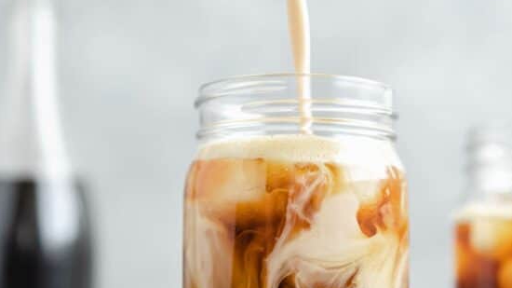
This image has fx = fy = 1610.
**how long is the jar rim @ [295, 109] actually, not in the image**
0.071 meters

**how long is the thing, the glass jar lip @ [280, 76]**
0.069 meters

**How far does the camera sit from the jar rim @ [295, 109]?**
0.575 meters

